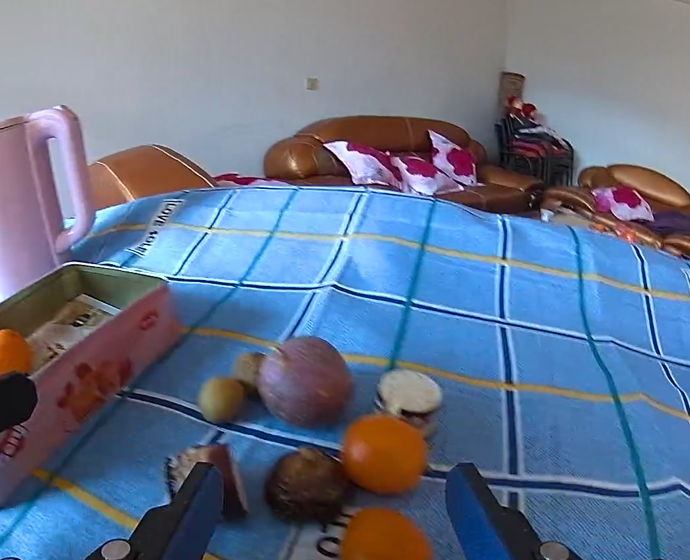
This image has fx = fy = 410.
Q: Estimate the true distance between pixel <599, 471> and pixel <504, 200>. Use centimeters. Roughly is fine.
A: Close to 293 centimeters.
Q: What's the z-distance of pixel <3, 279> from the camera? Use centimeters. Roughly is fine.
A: Maybe 34 centimeters.
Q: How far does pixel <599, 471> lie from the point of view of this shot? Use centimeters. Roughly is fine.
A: Close to 17 centimeters.
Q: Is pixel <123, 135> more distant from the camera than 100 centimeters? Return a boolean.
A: true
